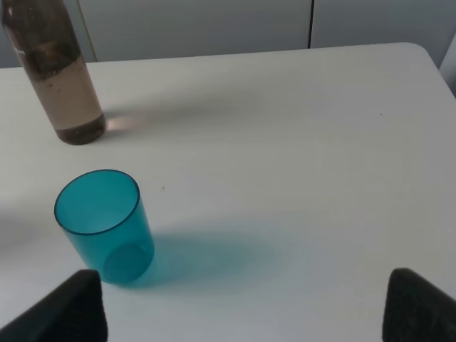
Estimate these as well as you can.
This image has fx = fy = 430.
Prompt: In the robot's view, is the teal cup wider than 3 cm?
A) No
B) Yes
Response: B) Yes

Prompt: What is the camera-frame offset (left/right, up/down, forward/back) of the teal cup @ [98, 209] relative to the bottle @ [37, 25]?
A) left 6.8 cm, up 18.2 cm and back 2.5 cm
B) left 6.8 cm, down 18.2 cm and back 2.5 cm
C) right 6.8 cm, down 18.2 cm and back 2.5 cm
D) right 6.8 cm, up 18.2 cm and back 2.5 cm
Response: C) right 6.8 cm, down 18.2 cm and back 2.5 cm

